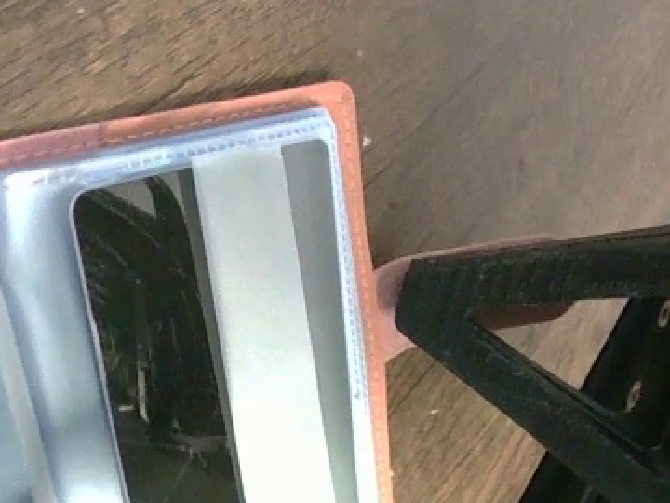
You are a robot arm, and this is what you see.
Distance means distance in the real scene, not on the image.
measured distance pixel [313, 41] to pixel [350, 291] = 5cm
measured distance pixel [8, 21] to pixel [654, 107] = 27cm
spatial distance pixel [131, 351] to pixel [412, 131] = 9cm
